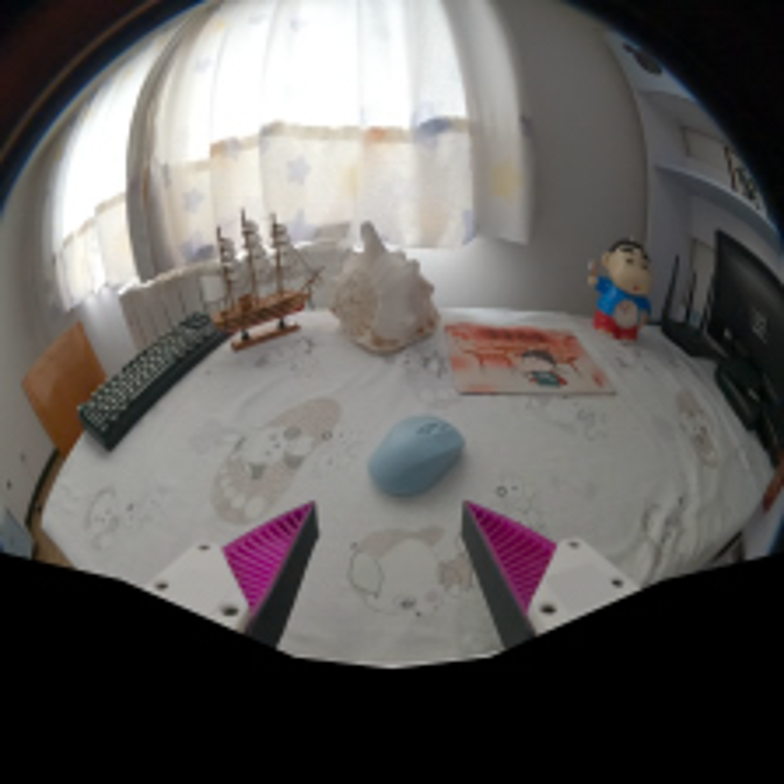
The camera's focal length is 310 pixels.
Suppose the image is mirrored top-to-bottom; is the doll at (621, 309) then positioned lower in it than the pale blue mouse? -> yes
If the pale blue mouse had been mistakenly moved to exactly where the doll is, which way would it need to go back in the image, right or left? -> left
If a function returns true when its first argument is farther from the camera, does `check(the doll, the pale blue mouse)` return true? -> yes
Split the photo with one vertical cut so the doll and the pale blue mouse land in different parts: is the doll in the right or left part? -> right
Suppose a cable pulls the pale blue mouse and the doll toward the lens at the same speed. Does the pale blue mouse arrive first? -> yes
